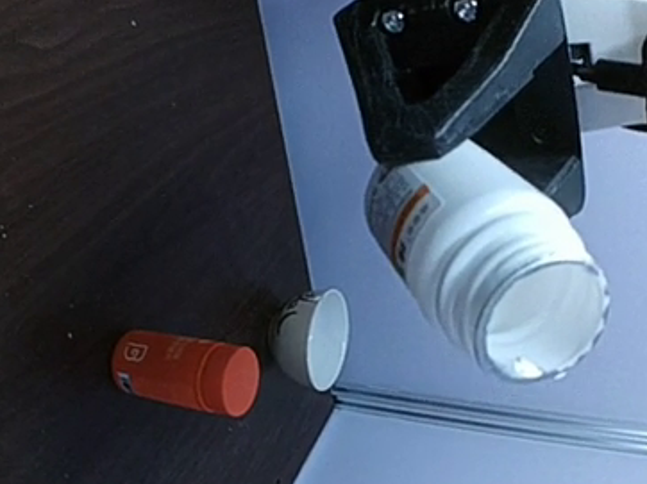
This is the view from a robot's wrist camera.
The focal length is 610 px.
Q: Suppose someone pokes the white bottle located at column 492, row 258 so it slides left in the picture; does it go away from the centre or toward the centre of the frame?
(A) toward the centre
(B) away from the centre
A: A
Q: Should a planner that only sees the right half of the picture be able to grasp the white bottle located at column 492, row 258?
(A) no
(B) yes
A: B
